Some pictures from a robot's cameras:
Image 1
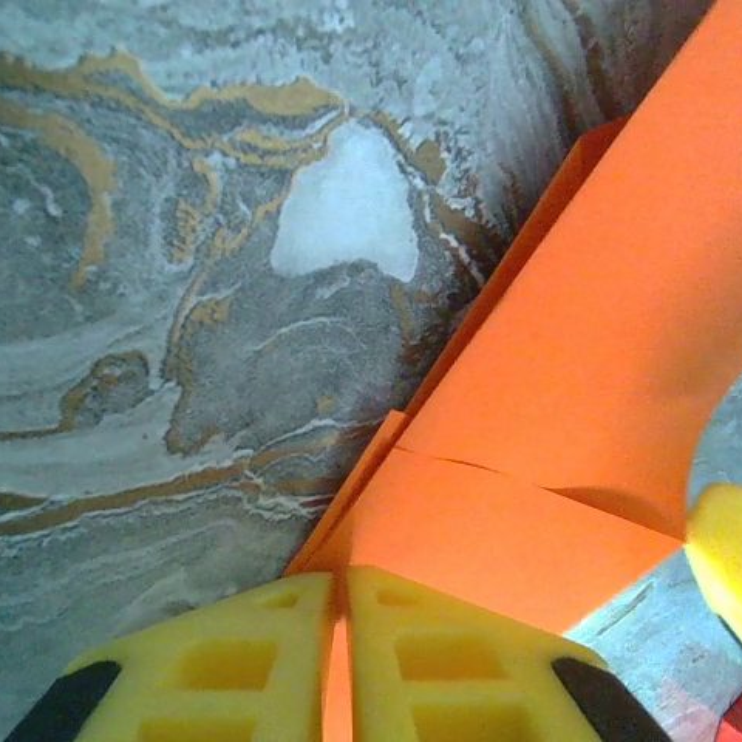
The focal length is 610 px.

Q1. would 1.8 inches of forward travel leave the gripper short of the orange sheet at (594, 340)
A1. no

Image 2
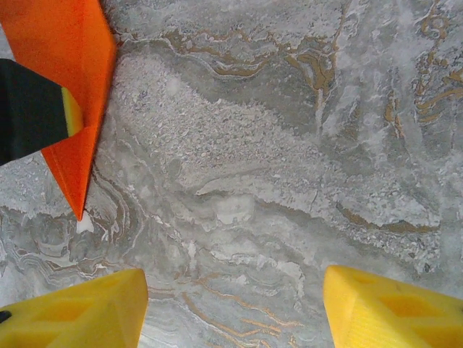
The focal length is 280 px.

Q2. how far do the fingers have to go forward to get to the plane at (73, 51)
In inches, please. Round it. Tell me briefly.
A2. 8 inches forward.

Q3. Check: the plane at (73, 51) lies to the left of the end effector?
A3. yes

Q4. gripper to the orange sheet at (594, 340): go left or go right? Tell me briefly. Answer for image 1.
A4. Right, I think.

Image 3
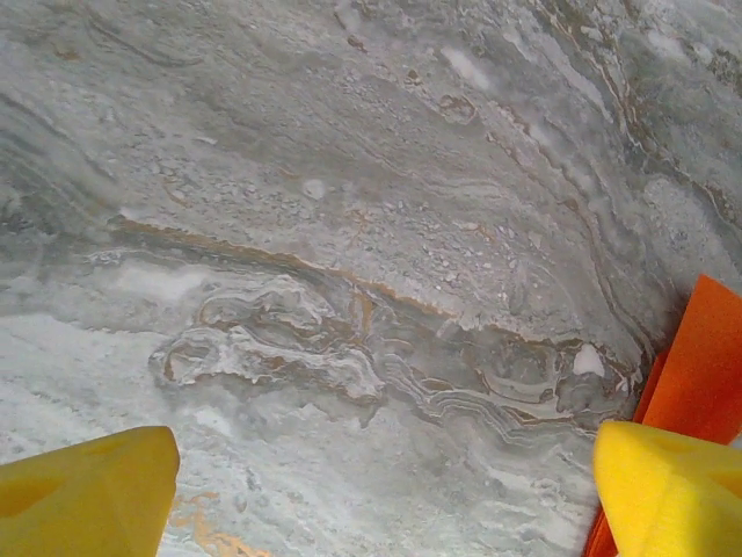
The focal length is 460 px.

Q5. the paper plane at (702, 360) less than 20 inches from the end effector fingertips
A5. yes

